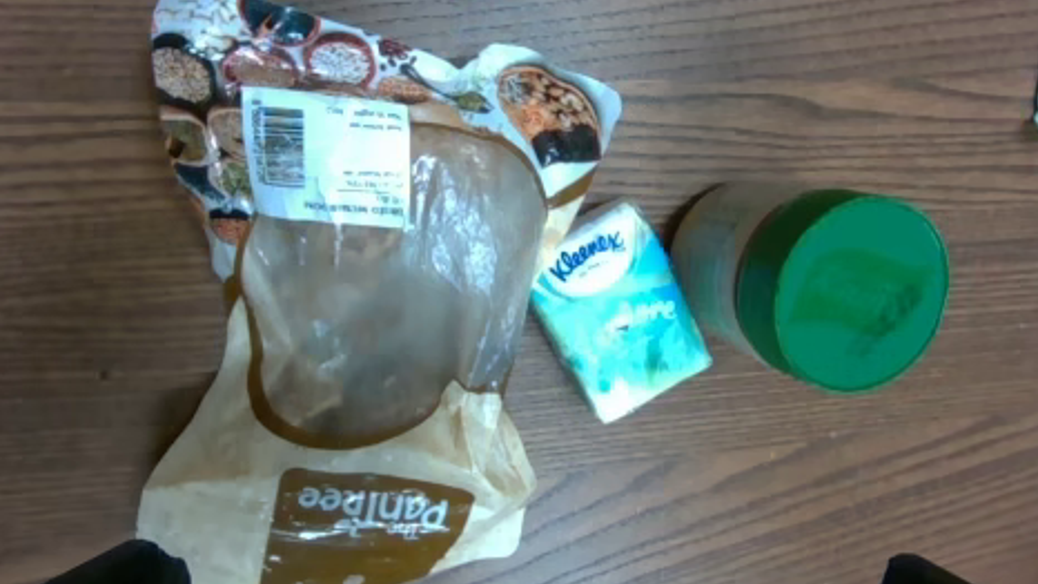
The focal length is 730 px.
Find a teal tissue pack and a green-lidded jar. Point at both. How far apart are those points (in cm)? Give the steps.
Teal tissue pack: pixel (606, 297), depth ≈ 27.5 cm
Green-lidded jar: pixel (816, 273), depth ≈ 23.0 cm
Difference across the image ≈ 6.2 cm
Depth difference = 27.5 - 23.0 = 4.5 cm
Distance = sqrt(difference across the image^2 + depth difference^2) = sqrt(6.2^2 + 4.5^2) = 7.7 cm
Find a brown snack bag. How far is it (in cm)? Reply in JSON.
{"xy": [384, 168], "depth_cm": 22.1}
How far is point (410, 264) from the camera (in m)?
0.24
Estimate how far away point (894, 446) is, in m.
0.36
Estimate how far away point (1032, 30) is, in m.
0.32
